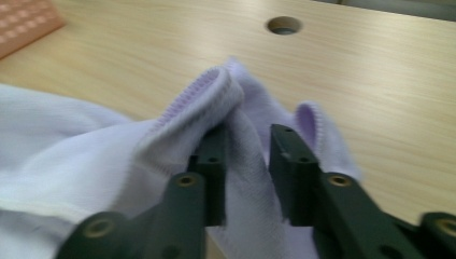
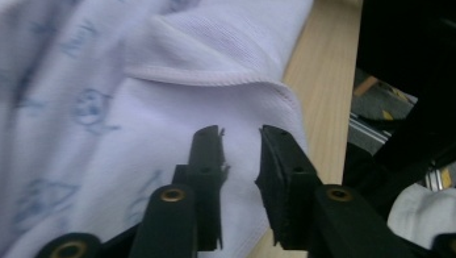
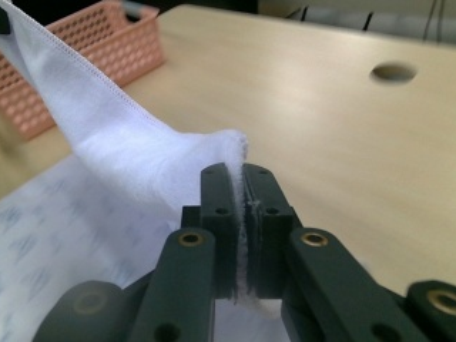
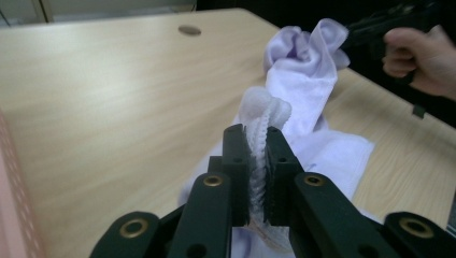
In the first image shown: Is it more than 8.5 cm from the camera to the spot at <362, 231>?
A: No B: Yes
A

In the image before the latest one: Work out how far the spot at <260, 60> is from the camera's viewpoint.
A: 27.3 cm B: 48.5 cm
B

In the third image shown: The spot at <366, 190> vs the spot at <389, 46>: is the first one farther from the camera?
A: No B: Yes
A

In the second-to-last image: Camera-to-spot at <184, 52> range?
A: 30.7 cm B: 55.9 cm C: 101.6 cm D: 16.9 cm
B

